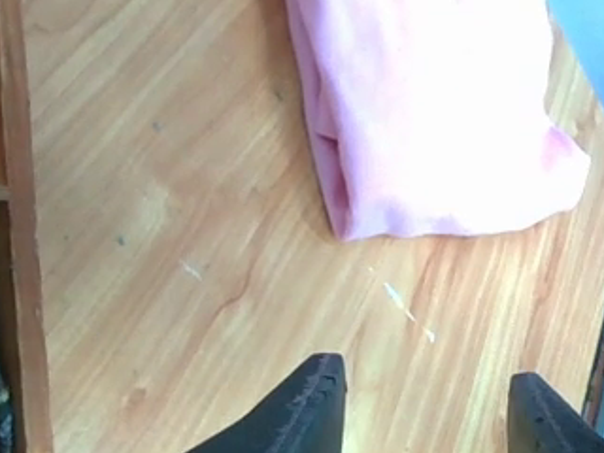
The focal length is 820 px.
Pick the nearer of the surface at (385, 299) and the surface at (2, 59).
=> It looks like the surface at (2, 59) is nearer.
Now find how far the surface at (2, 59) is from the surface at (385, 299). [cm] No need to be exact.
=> Somewhere around 21 centimetres.
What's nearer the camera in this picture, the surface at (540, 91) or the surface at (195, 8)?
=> The surface at (195, 8).
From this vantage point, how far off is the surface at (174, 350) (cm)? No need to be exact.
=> 29 centimetres from the camera.
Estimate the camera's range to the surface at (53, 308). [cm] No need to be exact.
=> Roughly 26 centimetres from the viewpoint.
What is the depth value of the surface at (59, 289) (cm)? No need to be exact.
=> The depth is 26 centimetres.
